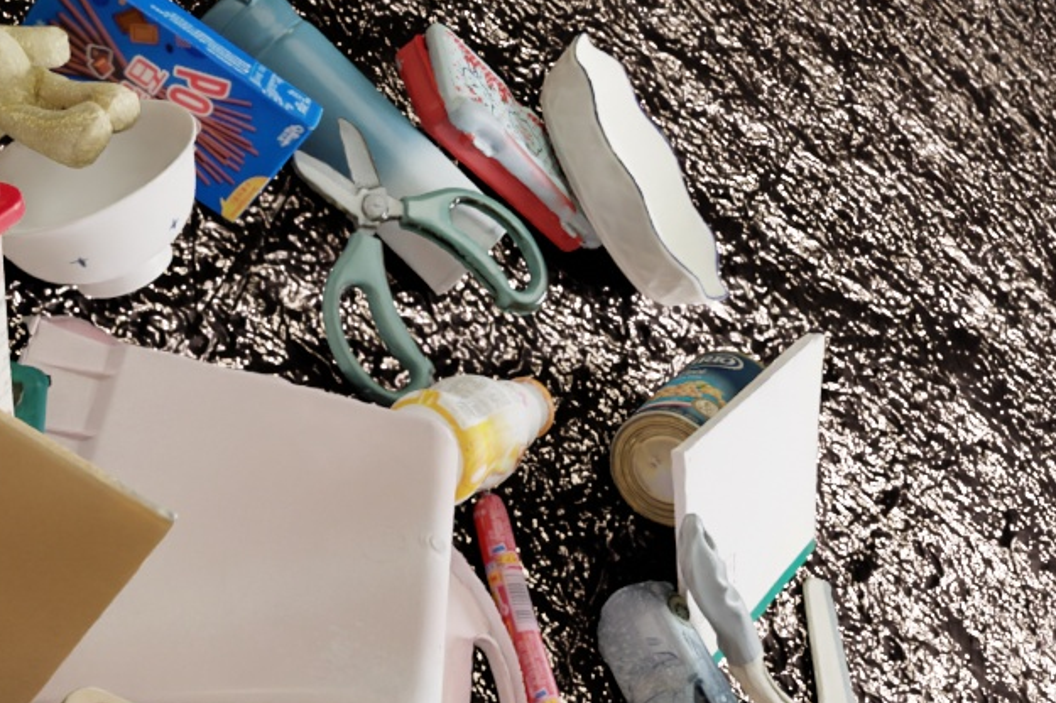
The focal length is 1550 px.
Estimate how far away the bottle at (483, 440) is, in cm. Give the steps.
Endpoints: (393, 406), (555, 400)
Physical size ≈ 8.8 cm
Size in the image = √((555 − 393)² + (406 − 400)²) = 162 px
Distance = focal length × physical size ÷ size in the image = 1550 × 8.8 ÷ 162 = 84.2 cm
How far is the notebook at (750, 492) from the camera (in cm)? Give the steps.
Endpoints: (768, 365), (758, 618)
Physical size ≈ 14.8 cm
Size in the image = √((768 − 758)² + (618 − 365)²) = 253 px
Distance = focal length × physical size ÷ size in the image = 1550 × 14.8 ÷ 253 = 90.7 cm
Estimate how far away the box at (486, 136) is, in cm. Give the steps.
Endpoints: (406, 44), (598, 246)
Physical size ≈ 17.9 cm
Size in the image = √((598 − 406)² + (246 − 44)²) = 279 px
Distance = focal length × physical size ÷ size in the image = 1550 × 17.9 ÷ 279 = 99.4 cm
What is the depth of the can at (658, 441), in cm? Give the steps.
Endpoints: (730, 350), (638, 514)
Physical size ≈ 11.5 cm
Size in the image = √((730 − 638)² + (514 − 350)²) = 188 px
Distance = focal length × physical size ÷ size in the image = 1550 × 11.5 ÷ 188 = 94.8 cm
